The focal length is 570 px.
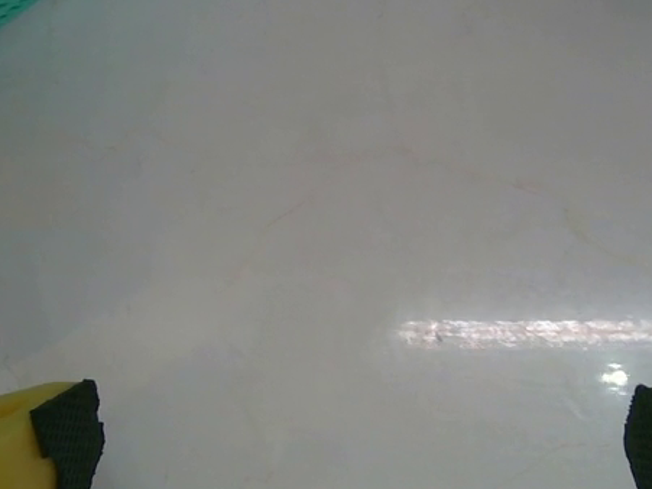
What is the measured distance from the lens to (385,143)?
0.703ft

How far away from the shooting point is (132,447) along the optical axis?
0.368m

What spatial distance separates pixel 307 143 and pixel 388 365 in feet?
0.330

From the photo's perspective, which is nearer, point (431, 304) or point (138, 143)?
point (431, 304)

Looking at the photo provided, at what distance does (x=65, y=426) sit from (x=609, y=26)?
174mm

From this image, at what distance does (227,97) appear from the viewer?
242 mm

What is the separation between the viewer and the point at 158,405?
1.109 feet

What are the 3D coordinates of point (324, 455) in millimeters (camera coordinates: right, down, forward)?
(0, 104, 288)

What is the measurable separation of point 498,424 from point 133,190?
203 mm

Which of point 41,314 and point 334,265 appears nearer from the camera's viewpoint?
point 334,265

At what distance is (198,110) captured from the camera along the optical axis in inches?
9.90

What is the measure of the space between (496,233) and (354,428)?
12.2 centimetres

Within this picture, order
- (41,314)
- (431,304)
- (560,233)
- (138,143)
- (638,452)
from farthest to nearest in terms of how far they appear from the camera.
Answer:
1. (41,314)
2. (138,143)
3. (431,304)
4. (560,233)
5. (638,452)

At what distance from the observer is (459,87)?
0.193 metres

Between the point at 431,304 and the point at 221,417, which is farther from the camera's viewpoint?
the point at 221,417

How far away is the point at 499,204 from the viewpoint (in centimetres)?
20.1

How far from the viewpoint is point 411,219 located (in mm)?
220

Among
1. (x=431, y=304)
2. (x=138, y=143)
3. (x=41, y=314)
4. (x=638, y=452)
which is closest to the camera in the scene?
(x=638, y=452)

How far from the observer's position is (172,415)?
334 millimetres

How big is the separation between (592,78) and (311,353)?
0.545 feet

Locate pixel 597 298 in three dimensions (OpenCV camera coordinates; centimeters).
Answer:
(9.5, 1.9, 19.5)

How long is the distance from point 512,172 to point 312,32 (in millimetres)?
91

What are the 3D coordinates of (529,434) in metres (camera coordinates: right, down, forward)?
(0.082, 0.076, 0.228)
